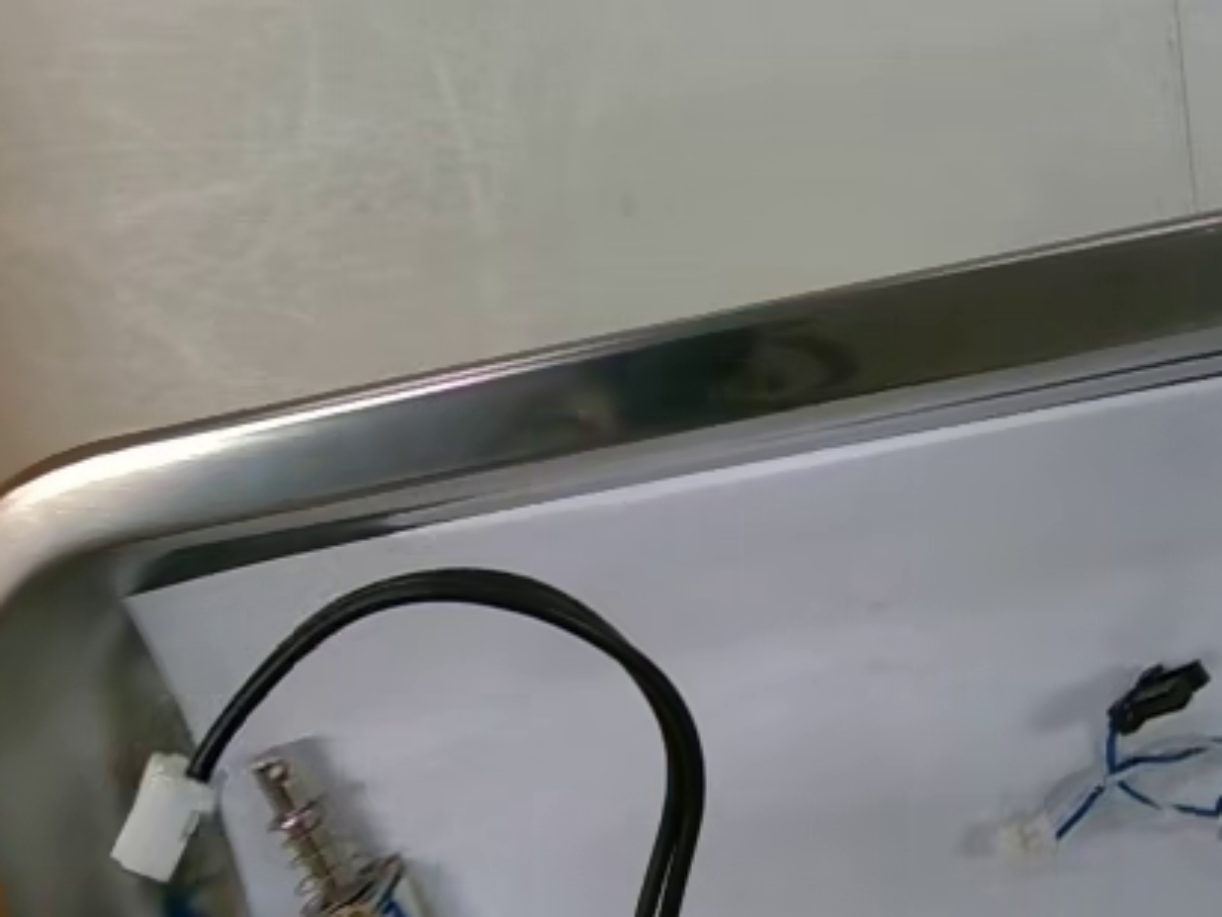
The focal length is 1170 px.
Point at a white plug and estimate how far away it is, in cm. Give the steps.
Position in the image: (152, 820)
Edge pixels: (142, 879), (185, 772)
Size in pixels = √((185 − 142)² + (879 − 772)²) = 115 px
True size ≈ 1.6 cm
Distance from the camera = focal length × true size / size in pixels = 1170 × 1.6 / 115 = 16.3 cm
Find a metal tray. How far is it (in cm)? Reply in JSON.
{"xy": [737, 381], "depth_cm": 13.3}
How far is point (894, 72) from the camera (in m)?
0.152
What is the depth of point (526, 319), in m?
0.159
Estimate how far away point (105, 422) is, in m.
0.163
